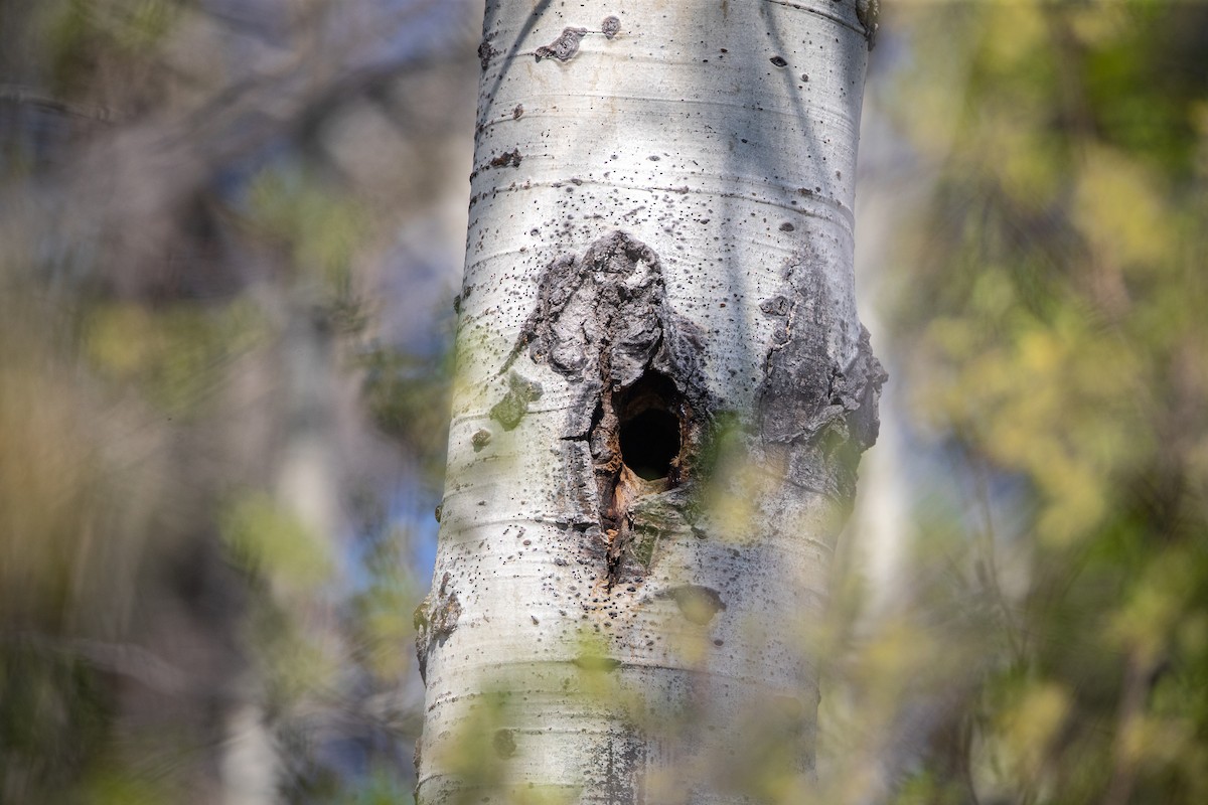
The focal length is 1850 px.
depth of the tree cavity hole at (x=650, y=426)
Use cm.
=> 120.6
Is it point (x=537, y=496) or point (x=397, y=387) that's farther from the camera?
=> point (x=397, y=387)
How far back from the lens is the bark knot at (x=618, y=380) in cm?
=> 116.4
